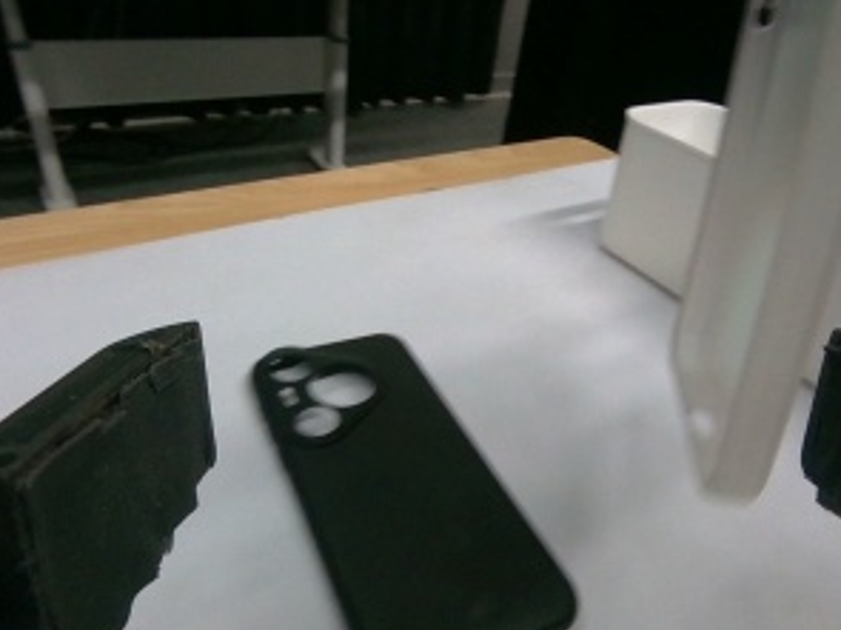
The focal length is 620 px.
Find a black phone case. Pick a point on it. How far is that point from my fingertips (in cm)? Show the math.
Where the fingertips would meet: at (503, 369), depth ≈ 11.4 cm
Black phone case: at (451, 588), depth ≈ 21.0 cm
Forward = object depth - fingertip depth = 21.0 - 11.4 = 9.6 cm
Right of the fingertips ≈ -0.9 cm
Down from the fingertips ≈ 8.1 cm
Distance = sqrt(forward^2 + right^2 + down^2) = sqrt(9.6^2 + (-0.9)^2 + 8.1^2) = 12.6 cm
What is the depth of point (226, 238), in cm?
38.3
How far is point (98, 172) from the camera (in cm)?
172.5
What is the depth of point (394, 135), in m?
2.258
